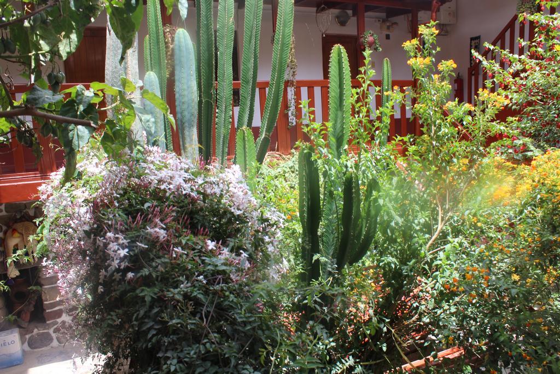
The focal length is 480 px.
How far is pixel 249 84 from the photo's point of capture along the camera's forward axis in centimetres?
449

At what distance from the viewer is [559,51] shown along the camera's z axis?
4.50 meters

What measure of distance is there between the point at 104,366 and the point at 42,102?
135 cm

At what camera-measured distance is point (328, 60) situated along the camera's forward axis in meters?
9.62

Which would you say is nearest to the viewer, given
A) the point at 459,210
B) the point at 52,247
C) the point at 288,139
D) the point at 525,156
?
the point at 52,247

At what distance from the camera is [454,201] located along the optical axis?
9.96ft

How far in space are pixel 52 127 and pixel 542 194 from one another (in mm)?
2587

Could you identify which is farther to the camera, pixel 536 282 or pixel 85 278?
pixel 536 282

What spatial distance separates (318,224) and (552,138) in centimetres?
315

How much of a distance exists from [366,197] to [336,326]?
0.72m

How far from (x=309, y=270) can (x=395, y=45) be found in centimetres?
865

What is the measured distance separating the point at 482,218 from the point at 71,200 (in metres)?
2.36

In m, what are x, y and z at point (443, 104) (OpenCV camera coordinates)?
(1.08, -0.54, 3.19)

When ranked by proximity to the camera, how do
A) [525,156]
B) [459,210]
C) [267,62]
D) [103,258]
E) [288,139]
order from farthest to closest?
[267,62] → [288,139] → [525,156] → [459,210] → [103,258]

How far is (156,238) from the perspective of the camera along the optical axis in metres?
2.07

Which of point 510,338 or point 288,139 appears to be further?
point 288,139

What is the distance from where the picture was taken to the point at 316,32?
9.19 m

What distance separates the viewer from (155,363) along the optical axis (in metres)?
2.10

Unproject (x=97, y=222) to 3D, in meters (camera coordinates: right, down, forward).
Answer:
(-0.81, 0.16, 2.14)

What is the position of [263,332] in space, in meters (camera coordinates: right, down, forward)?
(-0.07, 0.63, 2.10)

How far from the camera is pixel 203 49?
438cm

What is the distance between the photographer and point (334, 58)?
10.8 ft
